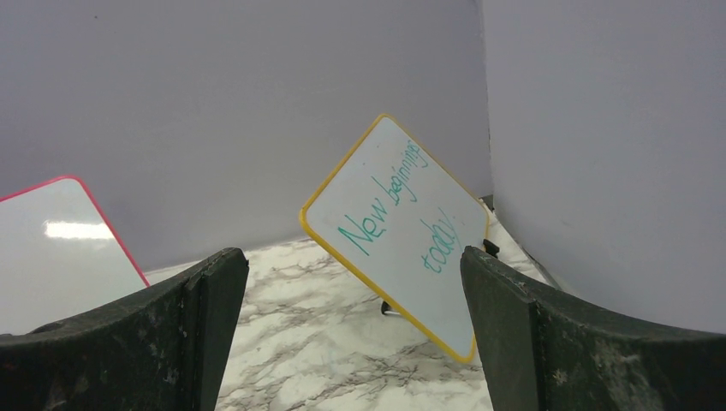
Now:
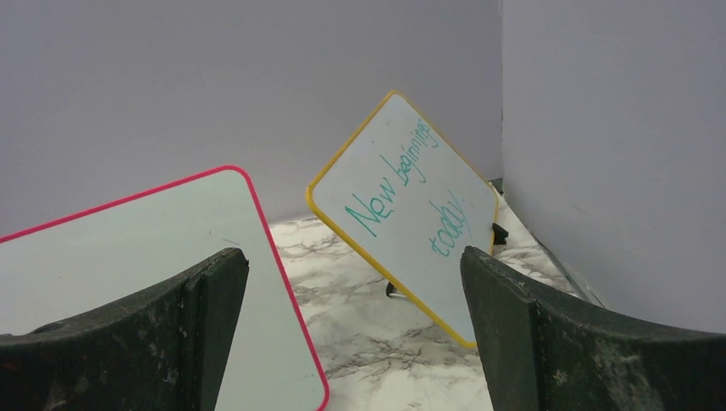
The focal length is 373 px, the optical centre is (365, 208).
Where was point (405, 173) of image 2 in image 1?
[396, 193]
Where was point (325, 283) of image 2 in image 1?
[322, 303]
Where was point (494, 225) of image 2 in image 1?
[485, 241]
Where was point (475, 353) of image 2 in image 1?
[470, 365]
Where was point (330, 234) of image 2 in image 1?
[325, 254]
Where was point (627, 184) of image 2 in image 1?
[607, 198]
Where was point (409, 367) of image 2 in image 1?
[406, 384]
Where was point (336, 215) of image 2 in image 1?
[329, 236]
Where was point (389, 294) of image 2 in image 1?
[385, 312]
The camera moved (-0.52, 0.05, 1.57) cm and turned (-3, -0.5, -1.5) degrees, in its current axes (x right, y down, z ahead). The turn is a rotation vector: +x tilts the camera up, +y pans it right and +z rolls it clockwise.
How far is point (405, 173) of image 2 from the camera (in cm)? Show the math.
Same point in image 1: (396, 193)
Lens distortion: small
Without the rotation = (396, 193) rotated by (3, 0.5, 1.5) degrees = (400, 174)
Parallax in x = 400 - 405 = -5 px, too small to triangulate
Depth by eye: about 53.2 cm
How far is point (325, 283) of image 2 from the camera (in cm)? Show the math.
Same point in image 1: (322, 303)
Lens distortion: small
Without the rotation = (322, 303) rotated by (3, 0.5, 1.5) degrees = (324, 281)
Parallax in y = 281 - 283 = -2 px, too small to triangulate
Depth by eye: about 62.2 cm
